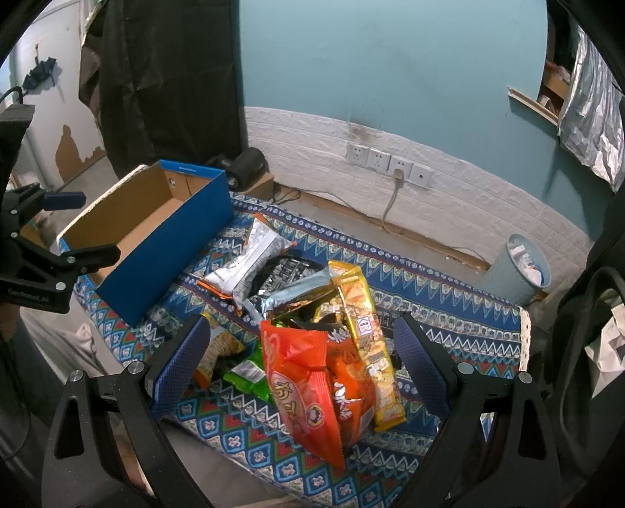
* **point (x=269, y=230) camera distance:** 37.4 centimetres
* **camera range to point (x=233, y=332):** 32.9 centimetres
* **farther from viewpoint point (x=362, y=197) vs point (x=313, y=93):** point (x=362, y=197)
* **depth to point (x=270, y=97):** 84.6 centimetres
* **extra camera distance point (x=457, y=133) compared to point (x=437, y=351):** 52.2 centimetres
